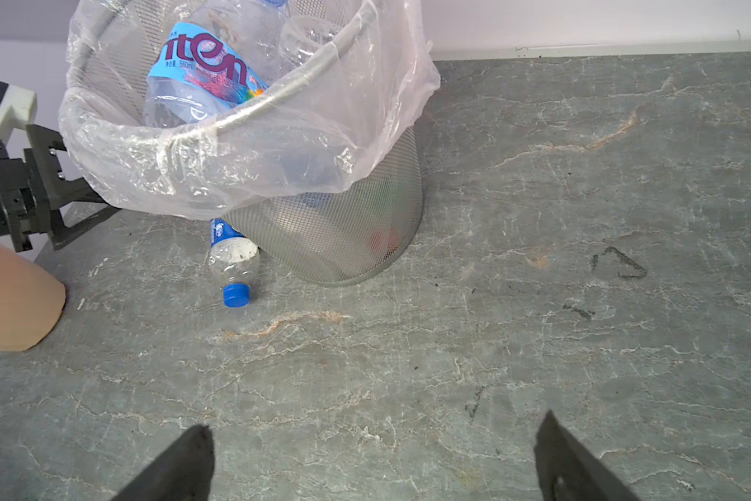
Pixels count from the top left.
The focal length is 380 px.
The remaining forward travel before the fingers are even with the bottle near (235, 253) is 34.6cm.
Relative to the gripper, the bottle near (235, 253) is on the left.
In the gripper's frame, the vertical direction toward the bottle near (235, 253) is down.
